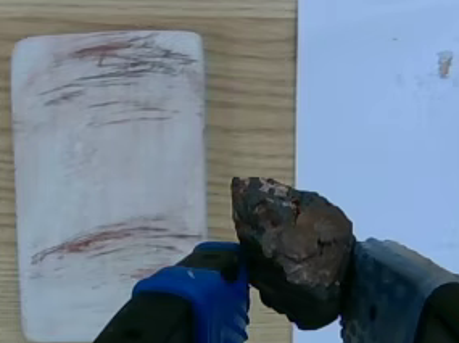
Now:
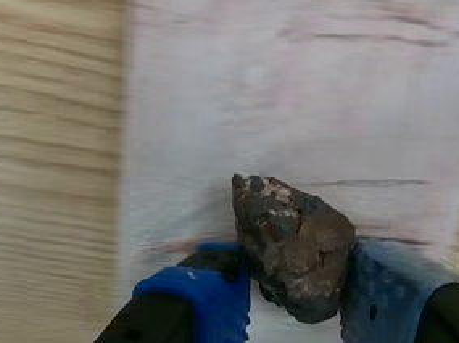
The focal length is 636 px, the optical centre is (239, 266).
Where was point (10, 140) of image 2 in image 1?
out of view
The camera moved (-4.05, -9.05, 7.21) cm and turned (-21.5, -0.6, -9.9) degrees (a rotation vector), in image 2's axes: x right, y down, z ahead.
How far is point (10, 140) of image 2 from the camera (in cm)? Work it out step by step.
In image 1: out of view, so can't triangulate
Estimated depth ~ 12.5 cm
